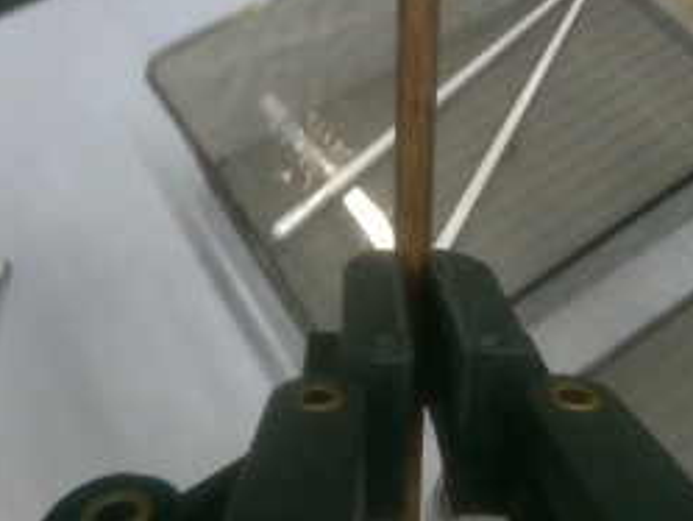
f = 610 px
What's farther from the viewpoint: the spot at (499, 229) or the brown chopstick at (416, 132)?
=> spot at (499, 229)
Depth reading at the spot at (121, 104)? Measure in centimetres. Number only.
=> 31.8
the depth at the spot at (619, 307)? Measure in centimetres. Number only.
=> 25.7
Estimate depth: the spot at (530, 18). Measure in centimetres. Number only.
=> 31.5
